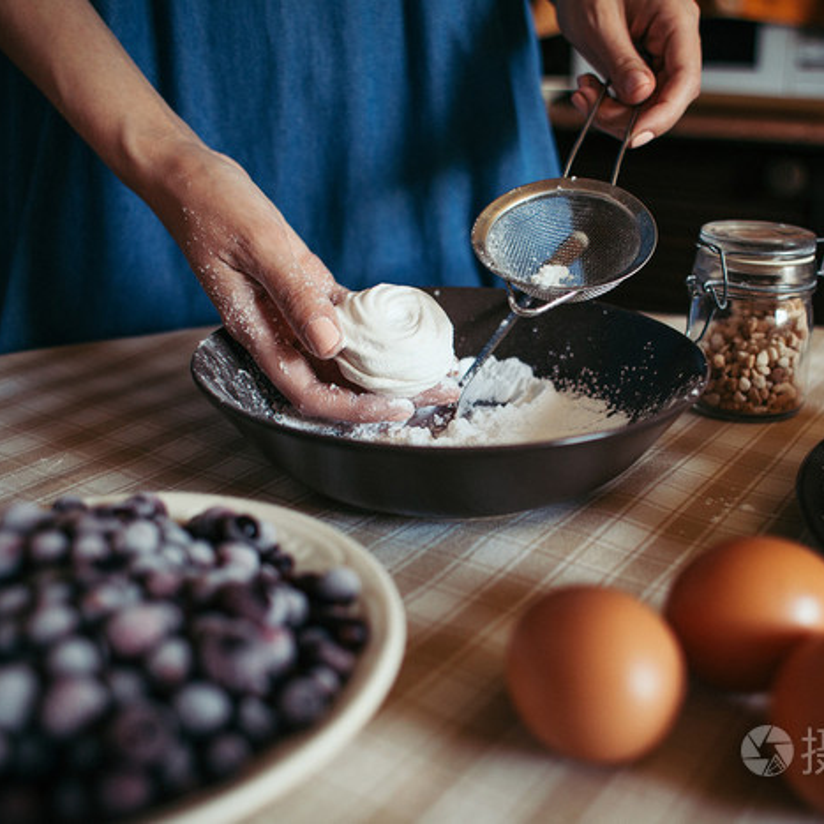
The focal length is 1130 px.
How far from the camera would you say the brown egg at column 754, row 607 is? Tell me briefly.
Close to 36.3 centimeters.
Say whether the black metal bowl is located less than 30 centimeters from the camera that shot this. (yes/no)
No
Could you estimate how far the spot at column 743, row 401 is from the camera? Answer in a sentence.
I'd say 59.5 centimeters.
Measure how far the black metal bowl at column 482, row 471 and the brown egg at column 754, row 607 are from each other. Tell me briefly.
Looks like 12.4 centimeters.
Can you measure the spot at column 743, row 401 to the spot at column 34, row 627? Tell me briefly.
approx 38.1 centimeters
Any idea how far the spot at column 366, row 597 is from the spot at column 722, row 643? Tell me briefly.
Roughly 11.8 centimeters in a straight line.
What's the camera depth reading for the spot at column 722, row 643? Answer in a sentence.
The spot at column 722, row 643 sits about 36.7 centimeters away.
